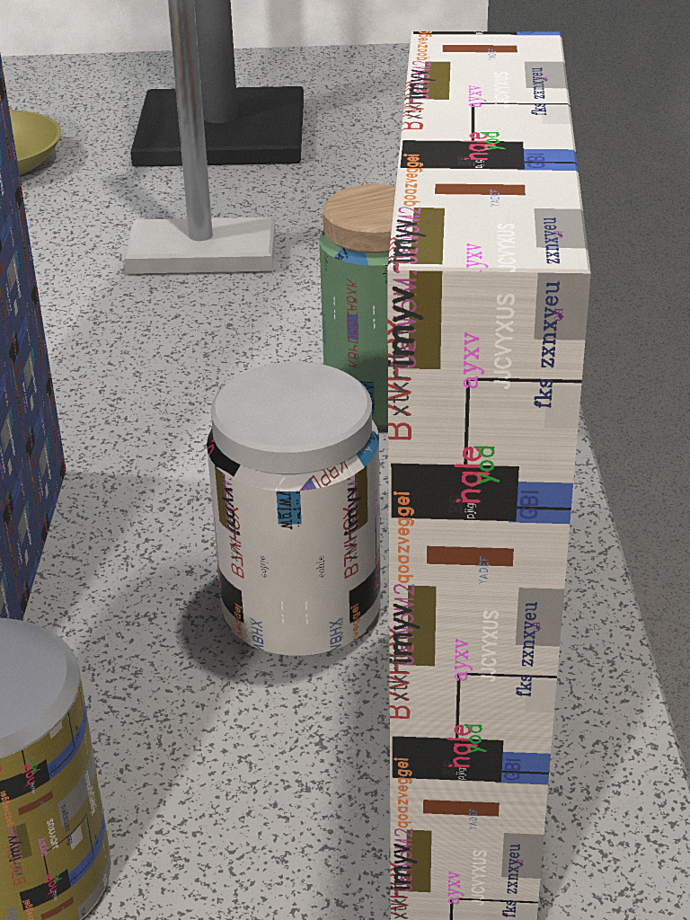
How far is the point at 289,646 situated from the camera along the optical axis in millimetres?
697

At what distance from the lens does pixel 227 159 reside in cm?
114.5

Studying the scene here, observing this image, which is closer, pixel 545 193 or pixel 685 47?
pixel 545 193

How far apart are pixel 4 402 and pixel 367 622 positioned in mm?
197

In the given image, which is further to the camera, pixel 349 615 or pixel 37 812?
pixel 349 615

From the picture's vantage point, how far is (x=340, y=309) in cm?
81.6

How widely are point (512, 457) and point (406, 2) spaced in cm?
96.8

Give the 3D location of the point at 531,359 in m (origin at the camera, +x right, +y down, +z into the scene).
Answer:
(0.052, -0.028, 0.427)

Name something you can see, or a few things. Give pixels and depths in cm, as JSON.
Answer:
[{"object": "box", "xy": [480, 464], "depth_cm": 44.9}]

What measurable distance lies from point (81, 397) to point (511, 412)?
49.8 centimetres

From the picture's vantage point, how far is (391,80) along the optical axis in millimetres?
1280

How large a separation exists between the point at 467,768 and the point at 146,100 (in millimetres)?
822

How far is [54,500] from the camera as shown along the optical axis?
80.2 cm

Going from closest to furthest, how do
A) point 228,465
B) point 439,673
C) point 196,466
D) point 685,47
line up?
point 439,673 < point 228,465 < point 196,466 < point 685,47

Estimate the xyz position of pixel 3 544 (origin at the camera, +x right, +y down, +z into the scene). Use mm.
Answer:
(-157, 38, 696)

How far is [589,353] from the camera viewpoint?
7.816 ft

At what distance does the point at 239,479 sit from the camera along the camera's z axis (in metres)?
0.651

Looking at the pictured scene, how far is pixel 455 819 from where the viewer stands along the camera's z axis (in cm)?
54.1
